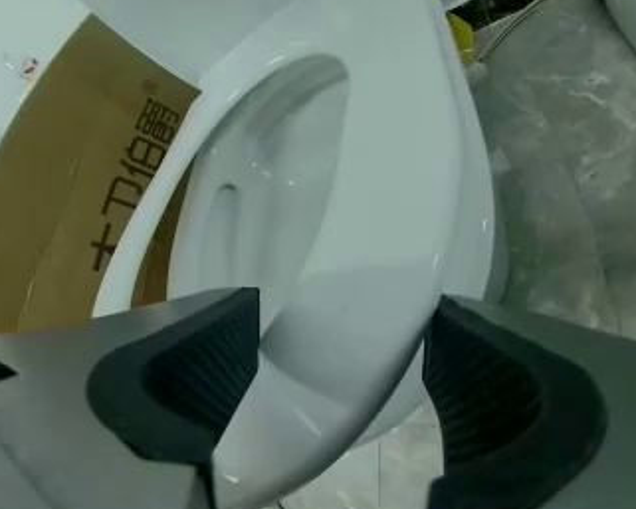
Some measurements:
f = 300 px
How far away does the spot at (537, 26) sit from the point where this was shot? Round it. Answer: About 43 cm.
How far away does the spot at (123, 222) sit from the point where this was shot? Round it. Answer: About 47 cm.
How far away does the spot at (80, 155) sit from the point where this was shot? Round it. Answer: About 42 cm.
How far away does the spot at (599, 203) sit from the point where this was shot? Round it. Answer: About 37 cm.
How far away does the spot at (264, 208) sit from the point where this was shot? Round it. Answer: About 42 cm.
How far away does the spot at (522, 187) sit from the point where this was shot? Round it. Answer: About 46 cm.
